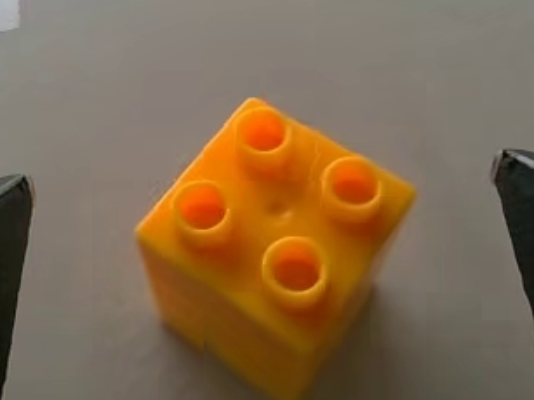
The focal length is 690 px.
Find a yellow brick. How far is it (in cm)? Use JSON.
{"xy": [275, 246], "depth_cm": 9.8}
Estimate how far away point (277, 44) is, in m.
0.167
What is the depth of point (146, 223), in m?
0.105
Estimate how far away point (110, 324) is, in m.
0.125
